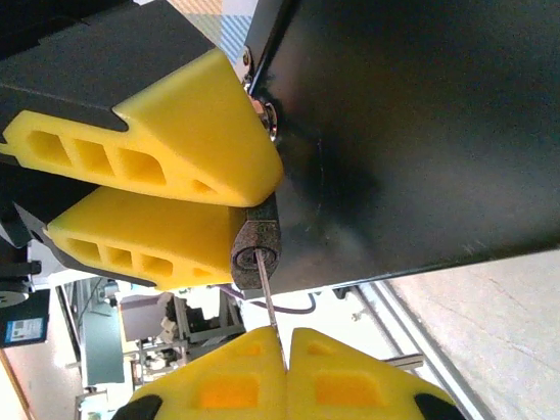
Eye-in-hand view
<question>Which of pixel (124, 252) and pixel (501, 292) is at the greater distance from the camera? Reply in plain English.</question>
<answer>That would be pixel (501, 292).</answer>
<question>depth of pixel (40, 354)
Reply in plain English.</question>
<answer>I'd say 159.8 inches.</answer>
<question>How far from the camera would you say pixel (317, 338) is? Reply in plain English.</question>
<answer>3.3 inches, roughly.</answer>
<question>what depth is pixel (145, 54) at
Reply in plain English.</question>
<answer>The camera is 3.8 inches from pixel (145, 54).</answer>
